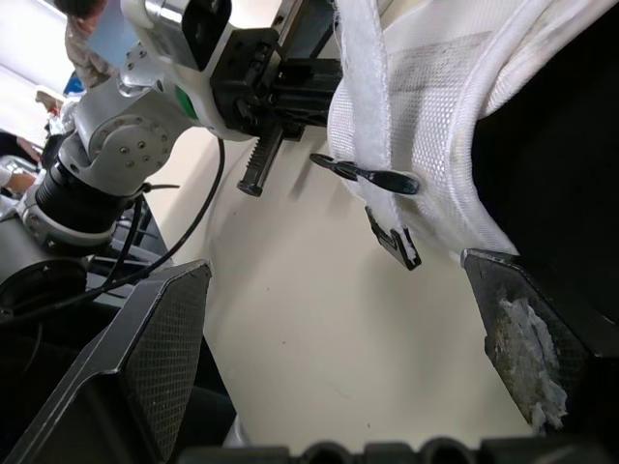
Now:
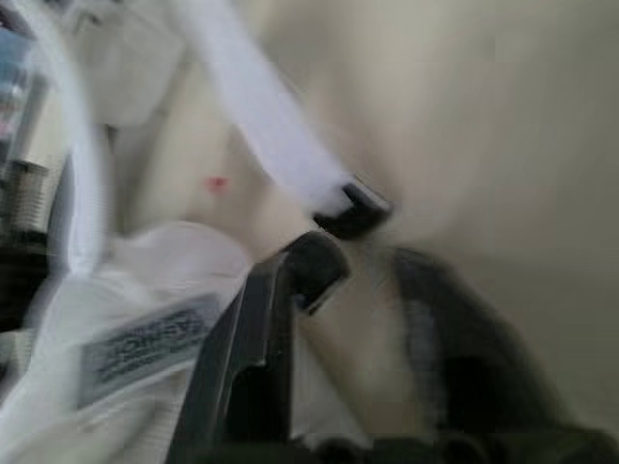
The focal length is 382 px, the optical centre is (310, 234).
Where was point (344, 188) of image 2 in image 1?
moved
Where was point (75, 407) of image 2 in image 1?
out of view
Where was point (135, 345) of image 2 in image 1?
out of view
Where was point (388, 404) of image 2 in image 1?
out of view
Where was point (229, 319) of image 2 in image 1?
on the gripper
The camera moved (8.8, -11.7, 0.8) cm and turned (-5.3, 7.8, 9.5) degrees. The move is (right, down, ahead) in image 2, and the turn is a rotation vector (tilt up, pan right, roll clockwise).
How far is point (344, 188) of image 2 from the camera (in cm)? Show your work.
Match in image 1: it moved, so can't triangulate
Estimated depth ≈ 10.0 cm
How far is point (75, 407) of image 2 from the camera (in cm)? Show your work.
Match in image 1: out of view, so can't triangulate
Estimated depth ≈ 8.4 cm
